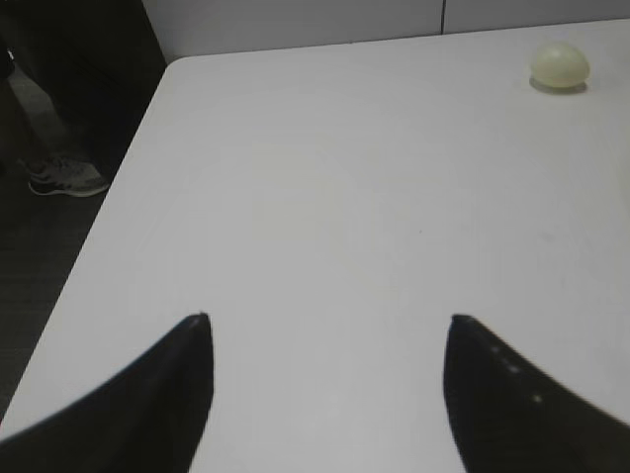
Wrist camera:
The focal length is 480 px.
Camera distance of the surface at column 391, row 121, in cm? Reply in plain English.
Seen from the camera, the surface at column 391, row 121 lies at a depth of 56.2 centimetres.
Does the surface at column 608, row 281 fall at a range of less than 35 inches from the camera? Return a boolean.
true
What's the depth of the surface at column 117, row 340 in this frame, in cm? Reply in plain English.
From where the picture was taken, the surface at column 117, row 340 is about 41.0 centimetres away.
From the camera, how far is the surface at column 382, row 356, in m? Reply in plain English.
From the lens, the surface at column 382, row 356 is about 0.376 metres away.
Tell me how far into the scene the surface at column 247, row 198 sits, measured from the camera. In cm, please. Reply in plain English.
The surface at column 247, row 198 appears at a camera distance of 50.4 centimetres.
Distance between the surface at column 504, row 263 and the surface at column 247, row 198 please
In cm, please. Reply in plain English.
The distance separating the surface at column 504, row 263 and the surface at column 247, row 198 is roughly 25.6 centimetres.
